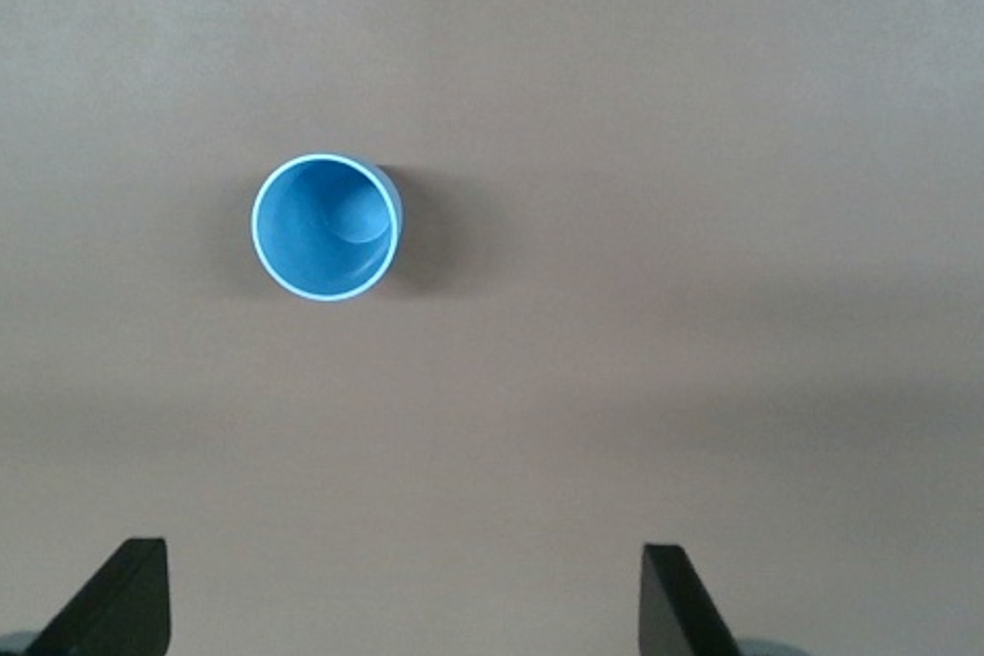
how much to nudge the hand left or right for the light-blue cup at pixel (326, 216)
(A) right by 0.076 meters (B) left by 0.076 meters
(B)
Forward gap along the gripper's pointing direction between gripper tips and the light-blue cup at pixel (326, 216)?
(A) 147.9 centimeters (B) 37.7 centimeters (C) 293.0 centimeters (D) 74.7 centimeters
(B)
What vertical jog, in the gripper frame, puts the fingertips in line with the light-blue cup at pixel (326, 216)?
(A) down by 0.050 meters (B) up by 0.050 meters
(B)
